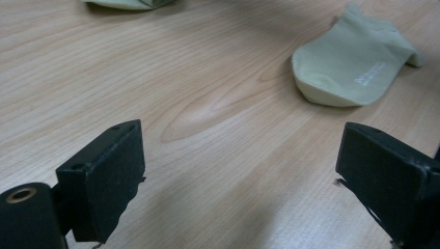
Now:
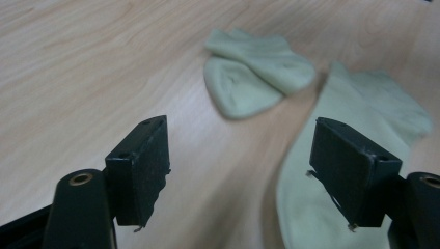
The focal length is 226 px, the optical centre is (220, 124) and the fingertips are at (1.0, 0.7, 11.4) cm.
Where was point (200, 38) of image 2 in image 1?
out of view
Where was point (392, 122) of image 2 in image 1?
[390, 47]
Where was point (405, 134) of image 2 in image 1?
[399, 55]
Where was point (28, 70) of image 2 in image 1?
out of view
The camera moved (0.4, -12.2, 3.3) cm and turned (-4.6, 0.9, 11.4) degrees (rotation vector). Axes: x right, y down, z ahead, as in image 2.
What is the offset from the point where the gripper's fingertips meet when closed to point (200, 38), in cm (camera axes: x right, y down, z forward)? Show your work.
Same point in image 1: out of view, so can't triangulate
Depth ≈ 22.4 cm
Right of the camera = (x - centre x) · depth / focal length = (200 - 220) · 22.4 / 226 = -2.0 cm
Down from the camera = (y - centre y) · depth / focal length = (38 - 124) · 22.4 / 226 = -8.5 cm
From the fingertips = (right, down, depth) - fingertips = (-2.0, -8.5, 22.4) - (1.0, 0.7, 11.4) = (-3.0, -9.2, 11.0) cm
Between the fingers? no
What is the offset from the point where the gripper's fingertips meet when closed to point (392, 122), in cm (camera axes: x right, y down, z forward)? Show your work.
Same point in image 1: (390, 47)
Lens distortion: small
Corrected for the turn = (390, 47) rotated by (4.6, -0.9, -11.4) degrees = (370, -6)
Disparity in y = -6 - 122 = -128 px
Pixels from centre = -6 - 124 = -130 px
Depth = (focal length · move down - pixels from centre · move ahead) / disparity = (226 · (-12.2) - (-130) · 3.3) / (-128) = (-2757.2 - (-429)) / (-128) = -2328.2 / (-128) = 18.2 cm
Right of the camera ≈ 14.1 cm
Down from the camera ≈ -0.2 cm
From the fingertips = (right, down, depth) - fingertips = (14.1, -0.2, 18.2) - (1.0, 0.7, 11.4) = (13.1, -0.9, 6.8) cm
Between the fingers? no
